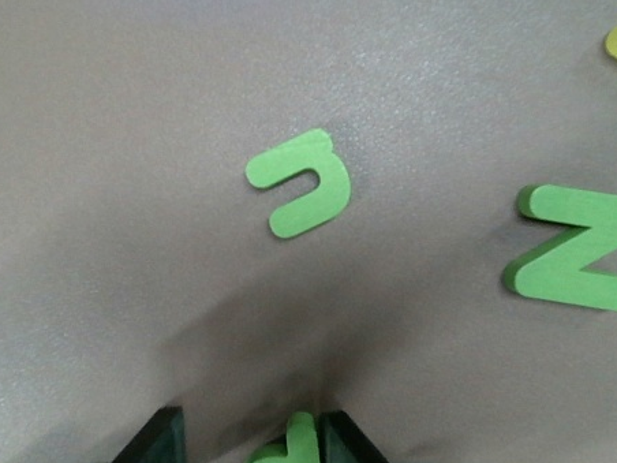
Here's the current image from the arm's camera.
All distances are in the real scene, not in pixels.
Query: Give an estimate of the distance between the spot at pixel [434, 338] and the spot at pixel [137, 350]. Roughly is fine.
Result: 0.08 m.
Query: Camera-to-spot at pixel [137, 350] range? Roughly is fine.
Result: 0.15 m.
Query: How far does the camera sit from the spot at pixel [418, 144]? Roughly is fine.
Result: 0.14 m.
